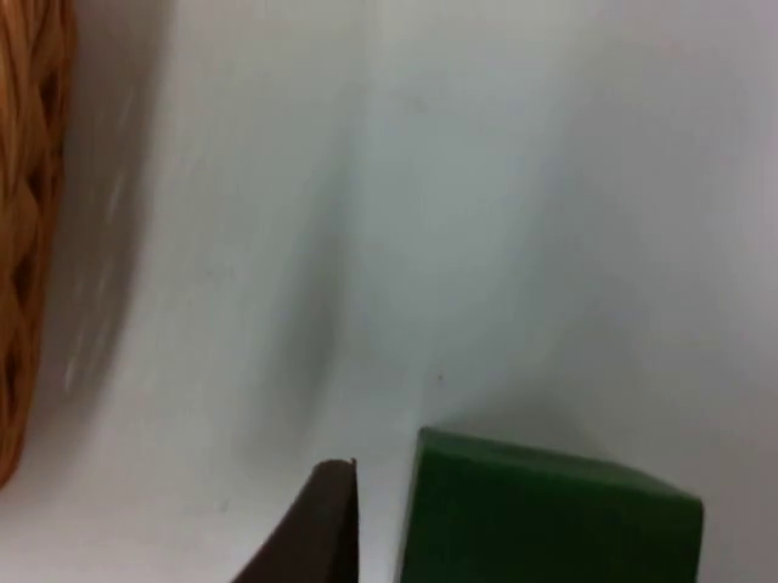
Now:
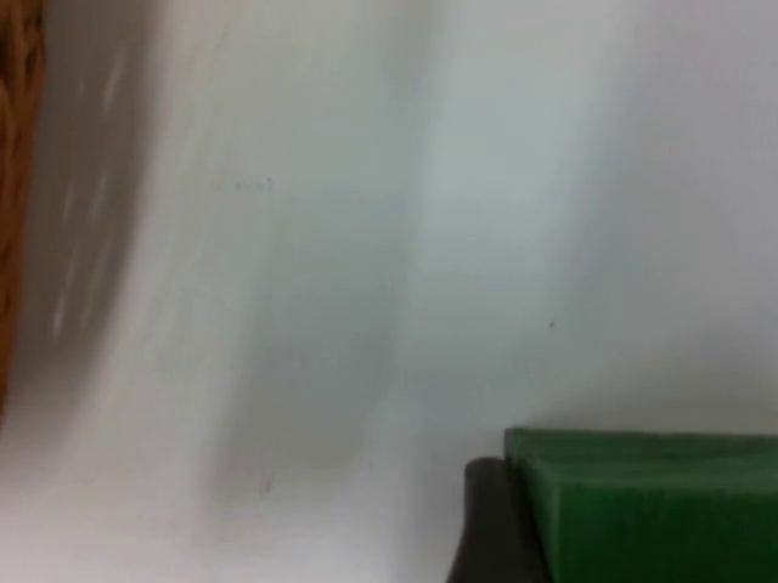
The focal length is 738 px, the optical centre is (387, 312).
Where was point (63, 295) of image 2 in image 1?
[73, 358]
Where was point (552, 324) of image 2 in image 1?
[444, 379]
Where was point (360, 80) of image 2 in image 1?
[302, 197]
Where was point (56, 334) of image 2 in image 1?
[66, 388]
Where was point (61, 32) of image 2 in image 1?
[76, 159]
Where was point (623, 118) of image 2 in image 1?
[493, 227]
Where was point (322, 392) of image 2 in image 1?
[271, 432]
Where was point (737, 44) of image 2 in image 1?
[575, 174]
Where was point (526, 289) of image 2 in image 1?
[425, 353]
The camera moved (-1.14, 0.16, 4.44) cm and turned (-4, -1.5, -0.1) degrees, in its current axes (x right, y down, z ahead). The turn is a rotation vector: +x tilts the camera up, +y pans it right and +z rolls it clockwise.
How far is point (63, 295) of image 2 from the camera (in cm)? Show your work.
In image 1: (73, 358)
Lens distortion: small
Without the rotation = (73, 358) rotated by (4, 1.5, 0.1) degrees = (96, 306)
Disparity in x = 96 − 63 = 33 px
Pixels from centre = 96 − 387 = -291 px
Depth = (focal length × move right − pixels from centre × move ahead) ÷ disparity = (738 × (-1.14) − (-291) × 4.44) ÷ 33 = (-841.32 − (-1292.04)) ÷ 33 = 450.72 ÷ 33 = 13.7 cm
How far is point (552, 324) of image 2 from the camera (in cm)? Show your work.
In image 1: (444, 379)
Lens distortion: small
Without the rotation = (444, 379) rotated by (4, 1.5, 0.1) degrees = (463, 328)
Disparity in x = 463 − 552 = -89 px
Pixels from centre = 463 − 387 = 76 px
Depth = (focal length × move right − pixels from centre × move ahead) ÷ disparity = (738 × (-1.14) − 76 × 4.44) ÷ (-89) = (-841.32 − 337.44) ÷ (-89) = -1178.76 ÷ (-89) = 13.2 cm
